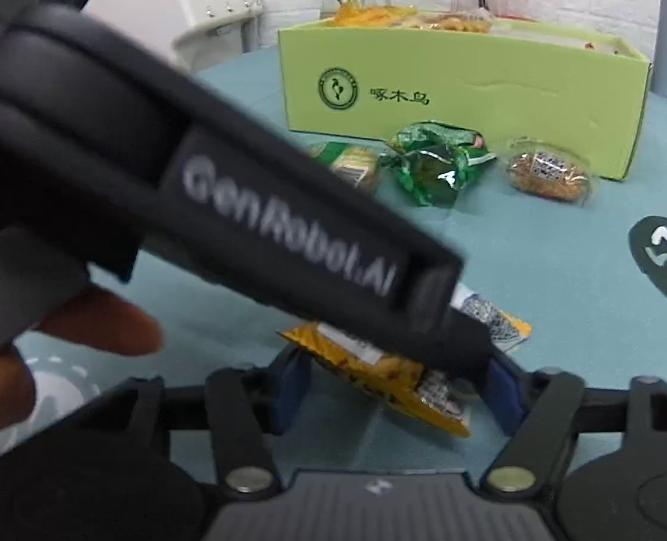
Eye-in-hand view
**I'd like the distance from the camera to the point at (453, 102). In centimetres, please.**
29.4

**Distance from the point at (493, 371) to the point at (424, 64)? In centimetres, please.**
24.6

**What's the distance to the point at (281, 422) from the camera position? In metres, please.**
0.101

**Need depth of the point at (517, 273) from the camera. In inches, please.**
8.0

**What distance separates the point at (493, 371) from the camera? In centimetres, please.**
11.4

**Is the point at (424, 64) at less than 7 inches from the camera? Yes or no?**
no

